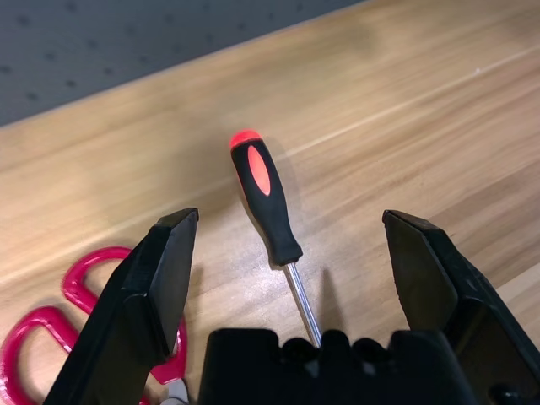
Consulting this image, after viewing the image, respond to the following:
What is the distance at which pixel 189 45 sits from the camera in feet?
0.759

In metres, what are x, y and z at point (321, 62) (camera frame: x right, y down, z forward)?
(0.041, -0.107, 0.253)

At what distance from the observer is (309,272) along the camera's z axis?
20.2cm

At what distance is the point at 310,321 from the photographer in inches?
7.53

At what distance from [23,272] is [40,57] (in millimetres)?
125

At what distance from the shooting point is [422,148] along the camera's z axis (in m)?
0.232

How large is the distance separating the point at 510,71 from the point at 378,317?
222 mm

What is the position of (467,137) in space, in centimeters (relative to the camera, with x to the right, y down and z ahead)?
(14.4, -4.6, 23.6)

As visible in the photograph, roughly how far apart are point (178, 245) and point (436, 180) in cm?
18.8

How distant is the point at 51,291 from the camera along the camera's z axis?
19.1 centimetres

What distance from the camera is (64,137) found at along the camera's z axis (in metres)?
0.224

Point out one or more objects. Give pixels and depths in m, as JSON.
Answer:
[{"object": "screwdriver", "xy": [264, 195], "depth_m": 0.196}, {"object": "red-handled scissors", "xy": [51, 338], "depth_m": 0.182}]

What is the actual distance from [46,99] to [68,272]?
0.372ft

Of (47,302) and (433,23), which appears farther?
(433,23)

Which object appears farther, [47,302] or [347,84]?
[347,84]

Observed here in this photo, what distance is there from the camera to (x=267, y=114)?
0.778 feet

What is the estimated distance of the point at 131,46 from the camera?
211mm
